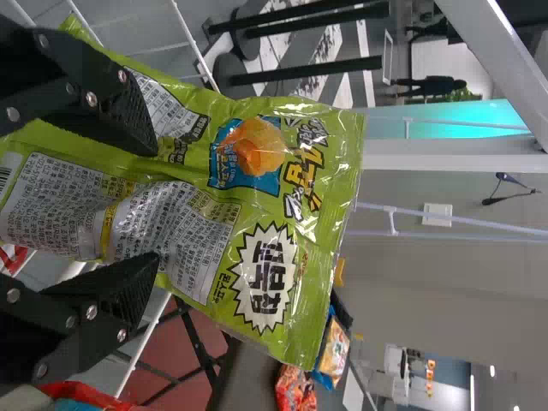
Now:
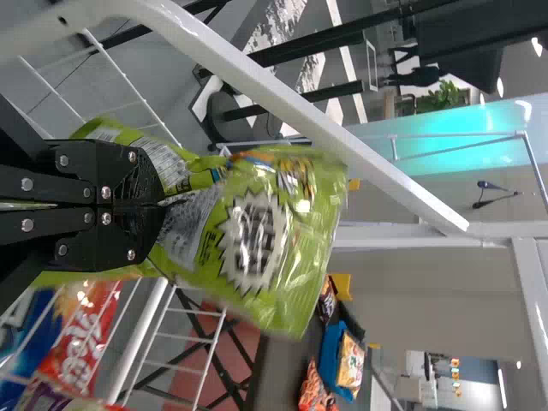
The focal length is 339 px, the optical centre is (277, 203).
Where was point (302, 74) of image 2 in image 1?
[317, 53]
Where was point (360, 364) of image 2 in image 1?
[345, 352]
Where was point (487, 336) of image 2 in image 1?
[478, 338]
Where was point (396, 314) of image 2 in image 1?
[387, 306]
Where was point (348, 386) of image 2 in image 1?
[329, 373]
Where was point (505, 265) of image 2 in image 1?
[511, 266]
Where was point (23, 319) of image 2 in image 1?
out of view
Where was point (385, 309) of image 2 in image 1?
[376, 299]
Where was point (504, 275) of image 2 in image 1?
[508, 276]
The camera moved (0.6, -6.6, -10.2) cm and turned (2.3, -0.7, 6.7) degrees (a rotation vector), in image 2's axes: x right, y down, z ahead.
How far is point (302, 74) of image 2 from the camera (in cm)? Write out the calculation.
In image 1: (317, 53)
Lens distortion: small
Corrected for the turn = (317, 53) rotated by (-2.3, 0.7, -6.7) degrees = (304, 65)
Parallax in y = 65 - 74 = -9 px, too small to triangulate
Estimated depth: about 354.1 cm
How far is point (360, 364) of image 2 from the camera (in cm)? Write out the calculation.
In image 1: (345, 352)
Lens distortion: small
Corrected for the turn = (345, 352) rotated by (-2.3, 0.7, -6.7) degrees = (369, 359)
Parallax in x = 369 - 360 = 9 px, too small to triangulate
Estimated depth: about 134.9 cm
